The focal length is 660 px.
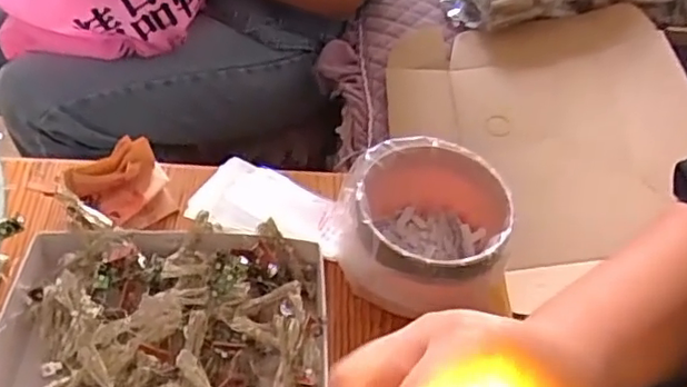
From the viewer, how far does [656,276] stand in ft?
1.071

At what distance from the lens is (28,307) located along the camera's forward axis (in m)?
0.446

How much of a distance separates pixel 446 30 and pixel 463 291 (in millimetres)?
545

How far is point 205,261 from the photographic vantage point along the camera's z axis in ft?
1.556

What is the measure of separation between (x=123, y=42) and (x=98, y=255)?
0.428 metres

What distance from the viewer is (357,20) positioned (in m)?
1.014

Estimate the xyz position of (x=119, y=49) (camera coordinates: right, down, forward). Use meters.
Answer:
(-0.283, -0.182, 0.835)

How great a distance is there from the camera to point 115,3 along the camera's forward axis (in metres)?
0.793

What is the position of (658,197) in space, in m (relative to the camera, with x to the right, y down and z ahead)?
(0.329, 0.004, 0.690)

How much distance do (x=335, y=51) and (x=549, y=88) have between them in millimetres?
307

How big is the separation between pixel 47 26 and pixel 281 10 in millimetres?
311

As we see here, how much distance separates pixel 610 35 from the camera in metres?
0.848

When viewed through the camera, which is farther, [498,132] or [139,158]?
[498,132]

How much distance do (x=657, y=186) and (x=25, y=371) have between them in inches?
24.47

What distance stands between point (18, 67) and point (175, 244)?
454 mm

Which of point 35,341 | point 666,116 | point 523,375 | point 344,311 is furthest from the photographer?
point 666,116

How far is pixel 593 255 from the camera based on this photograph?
642mm

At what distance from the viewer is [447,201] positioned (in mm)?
561

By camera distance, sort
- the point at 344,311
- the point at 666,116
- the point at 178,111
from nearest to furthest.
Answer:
the point at 344,311
the point at 666,116
the point at 178,111

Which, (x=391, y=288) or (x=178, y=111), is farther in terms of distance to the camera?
(x=178, y=111)

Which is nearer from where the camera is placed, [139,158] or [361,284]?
[361,284]

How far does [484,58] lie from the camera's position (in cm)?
84.7

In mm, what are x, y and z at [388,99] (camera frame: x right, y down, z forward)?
(57, -120, 843)
